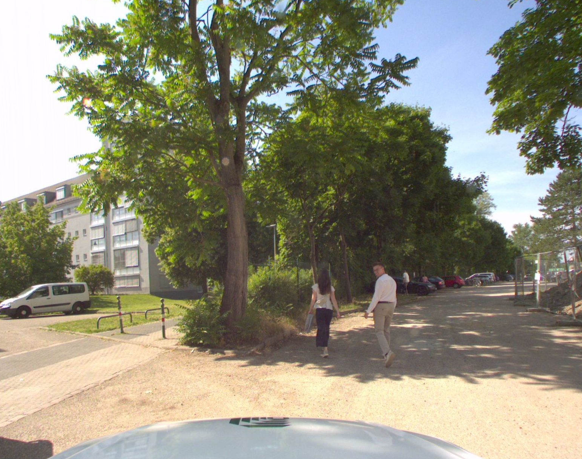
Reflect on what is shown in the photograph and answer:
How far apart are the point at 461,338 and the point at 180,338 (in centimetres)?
645

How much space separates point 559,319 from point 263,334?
8843 mm

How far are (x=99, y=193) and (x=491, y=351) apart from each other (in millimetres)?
9512

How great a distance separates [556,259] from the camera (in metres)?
11.6

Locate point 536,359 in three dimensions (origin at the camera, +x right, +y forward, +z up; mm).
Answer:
(4057, 6320, -2167)

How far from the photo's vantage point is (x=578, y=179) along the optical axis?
62597 millimetres

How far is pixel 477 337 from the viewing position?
8525 millimetres

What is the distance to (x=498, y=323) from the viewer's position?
1051 cm

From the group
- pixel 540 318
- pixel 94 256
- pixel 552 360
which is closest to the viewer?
pixel 552 360

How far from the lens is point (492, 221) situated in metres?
73.8

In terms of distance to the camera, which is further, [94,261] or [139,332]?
[94,261]

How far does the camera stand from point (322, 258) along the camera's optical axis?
1164 inches

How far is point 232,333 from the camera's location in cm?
781

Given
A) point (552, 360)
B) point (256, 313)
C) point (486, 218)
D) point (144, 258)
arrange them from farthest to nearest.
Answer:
point (486, 218) → point (144, 258) → point (256, 313) → point (552, 360)

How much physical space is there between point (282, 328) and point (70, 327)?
7.55 m

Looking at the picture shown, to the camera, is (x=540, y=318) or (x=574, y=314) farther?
(x=574, y=314)

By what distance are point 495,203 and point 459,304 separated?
6773cm

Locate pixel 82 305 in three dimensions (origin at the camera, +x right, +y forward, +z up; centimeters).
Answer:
(-1299, 2101, -459)

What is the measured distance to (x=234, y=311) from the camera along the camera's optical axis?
8.04 metres

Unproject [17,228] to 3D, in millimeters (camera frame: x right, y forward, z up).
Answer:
(-21629, 26857, 125)

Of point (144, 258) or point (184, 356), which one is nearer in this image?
point (184, 356)

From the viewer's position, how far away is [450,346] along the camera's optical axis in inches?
299

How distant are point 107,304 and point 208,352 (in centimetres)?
2336
